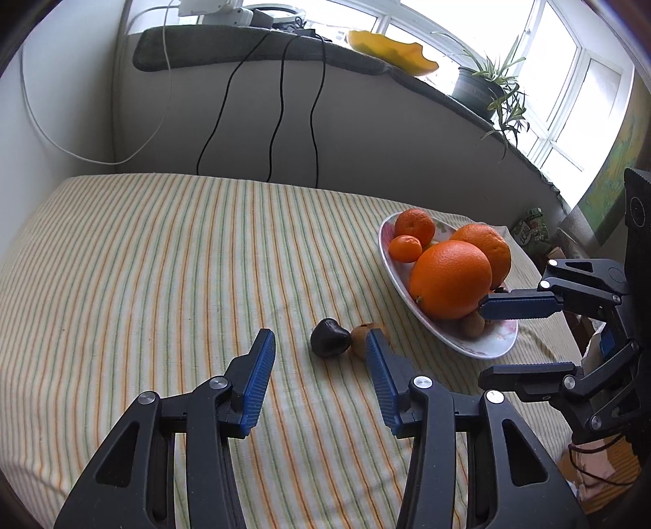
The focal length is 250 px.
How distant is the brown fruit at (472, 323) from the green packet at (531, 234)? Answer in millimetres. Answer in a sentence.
The 3D distance between the green packet at (531, 234) and the brown fruit at (472, 323) comes to 805mm.
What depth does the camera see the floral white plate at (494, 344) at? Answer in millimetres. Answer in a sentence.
From where the picture was taken, the floral white plate at (494, 344) is about 178mm away.
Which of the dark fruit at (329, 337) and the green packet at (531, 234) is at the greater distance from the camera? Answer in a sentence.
Comparing how far the dark fruit at (329, 337) and the green packet at (531, 234) are from the camera, the farther is the green packet.
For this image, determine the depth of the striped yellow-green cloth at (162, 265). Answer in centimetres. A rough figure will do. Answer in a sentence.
The estimated depth of the striped yellow-green cloth at (162, 265) from the camera is 17cm.
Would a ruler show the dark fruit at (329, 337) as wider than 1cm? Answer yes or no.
yes
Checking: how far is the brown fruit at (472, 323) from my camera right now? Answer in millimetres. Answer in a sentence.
The camera sees the brown fruit at (472, 323) at a depth of 184mm.
